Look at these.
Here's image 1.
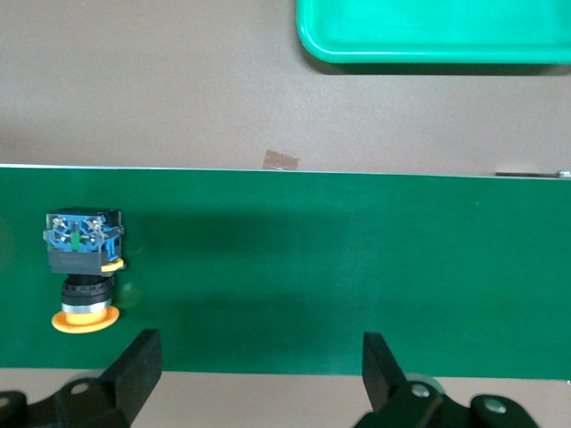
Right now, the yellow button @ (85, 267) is 13.5 cm from the gripper tips.
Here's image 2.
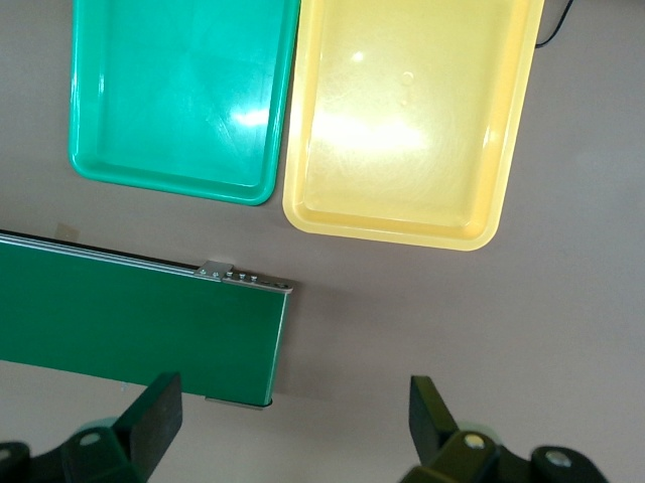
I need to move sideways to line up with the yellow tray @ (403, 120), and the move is 11.0 cm right.
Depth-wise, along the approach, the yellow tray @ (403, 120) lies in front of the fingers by 33.4 cm.
